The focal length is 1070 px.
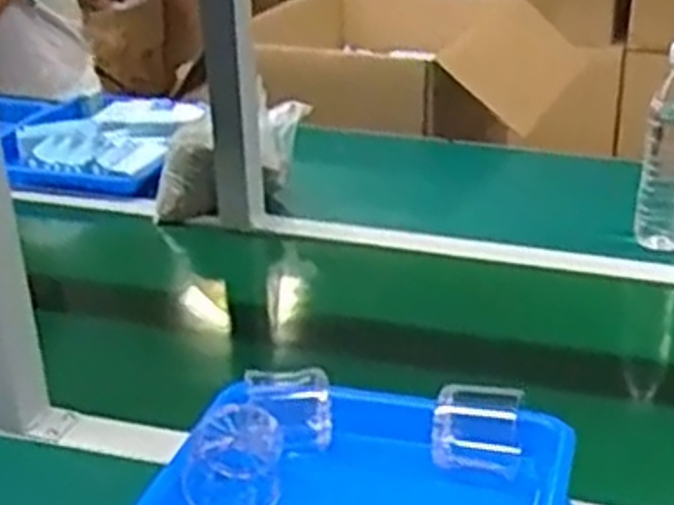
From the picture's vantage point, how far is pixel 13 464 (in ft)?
2.808

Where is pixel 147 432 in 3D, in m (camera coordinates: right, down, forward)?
(-0.159, 0.152, 0.914)

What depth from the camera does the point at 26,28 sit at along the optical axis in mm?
1793

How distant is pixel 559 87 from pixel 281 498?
116.2 cm

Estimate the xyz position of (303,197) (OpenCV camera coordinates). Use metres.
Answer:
(-0.039, -0.066, 1.309)

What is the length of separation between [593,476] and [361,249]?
15.18 inches

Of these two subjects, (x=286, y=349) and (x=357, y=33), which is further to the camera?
(x=357, y=33)

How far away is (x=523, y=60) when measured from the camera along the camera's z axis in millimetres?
1696

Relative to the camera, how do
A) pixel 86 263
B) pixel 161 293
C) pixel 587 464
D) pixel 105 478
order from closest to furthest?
pixel 105 478, pixel 587 464, pixel 86 263, pixel 161 293

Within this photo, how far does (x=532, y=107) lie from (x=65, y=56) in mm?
756

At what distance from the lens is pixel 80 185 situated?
1.315 metres

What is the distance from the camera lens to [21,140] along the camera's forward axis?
137.2 cm

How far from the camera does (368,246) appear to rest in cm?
129.7

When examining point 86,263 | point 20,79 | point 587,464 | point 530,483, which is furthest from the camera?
point 20,79

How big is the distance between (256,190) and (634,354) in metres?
0.482

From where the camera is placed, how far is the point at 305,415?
0.730m

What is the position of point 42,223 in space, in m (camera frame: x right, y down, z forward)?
(-0.354, -0.033, 1.344)

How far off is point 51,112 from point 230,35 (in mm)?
464

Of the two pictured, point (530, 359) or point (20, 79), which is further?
point (20, 79)

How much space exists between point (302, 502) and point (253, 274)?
1.996 feet

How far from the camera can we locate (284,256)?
1287mm

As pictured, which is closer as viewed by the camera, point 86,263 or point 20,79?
point 86,263

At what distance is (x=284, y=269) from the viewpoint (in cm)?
128.8
